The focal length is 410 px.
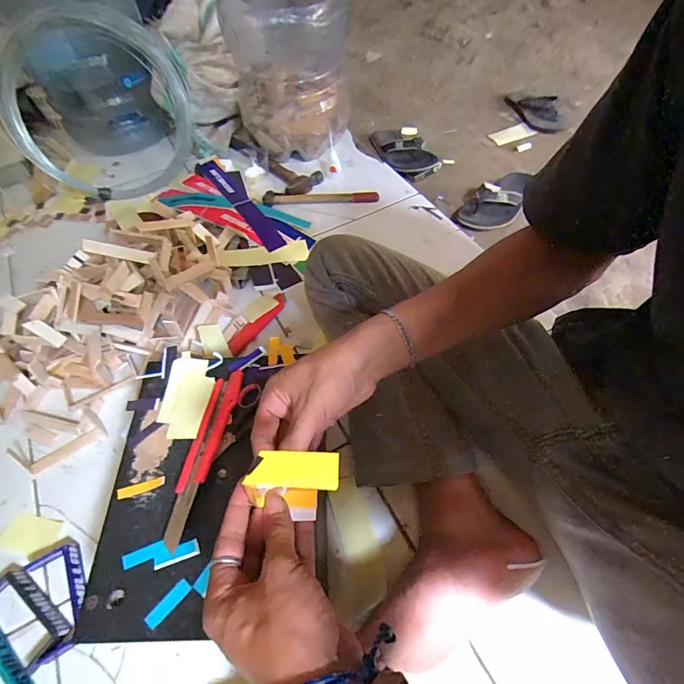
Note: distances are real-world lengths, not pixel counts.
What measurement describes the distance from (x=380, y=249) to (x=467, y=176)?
0.715 metres

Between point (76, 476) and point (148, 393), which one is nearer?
point (148, 393)

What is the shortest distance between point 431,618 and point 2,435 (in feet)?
2.012

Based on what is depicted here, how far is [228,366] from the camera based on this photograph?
48.8cm

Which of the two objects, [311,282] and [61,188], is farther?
[61,188]

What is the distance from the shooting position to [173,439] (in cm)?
43.8

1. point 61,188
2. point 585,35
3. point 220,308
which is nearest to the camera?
point 220,308

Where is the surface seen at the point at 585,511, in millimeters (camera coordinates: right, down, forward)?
(200, 140, 339)

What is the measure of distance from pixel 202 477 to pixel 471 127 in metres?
1.307

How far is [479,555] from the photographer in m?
0.429

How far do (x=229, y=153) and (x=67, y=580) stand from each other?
0.840m

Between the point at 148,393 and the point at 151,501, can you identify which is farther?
the point at 148,393

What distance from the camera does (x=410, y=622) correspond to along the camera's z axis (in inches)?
15.68

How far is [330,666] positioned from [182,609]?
0.685 feet

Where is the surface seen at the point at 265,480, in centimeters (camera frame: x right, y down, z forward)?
(-4.2, 7.6, 22.6)

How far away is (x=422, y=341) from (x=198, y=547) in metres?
0.281

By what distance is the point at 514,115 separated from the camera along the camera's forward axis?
1316 mm

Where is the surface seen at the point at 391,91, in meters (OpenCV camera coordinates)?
(0.168, -0.859, 1.409)

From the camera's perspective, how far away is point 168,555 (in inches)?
14.81

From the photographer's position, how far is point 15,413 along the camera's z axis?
1.964 ft

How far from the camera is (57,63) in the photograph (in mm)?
763

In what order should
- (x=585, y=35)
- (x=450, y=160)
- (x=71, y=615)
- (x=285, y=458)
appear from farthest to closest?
(x=585, y=35) > (x=450, y=160) > (x=71, y=615) > (x=285, y=458)

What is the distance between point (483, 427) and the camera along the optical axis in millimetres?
499
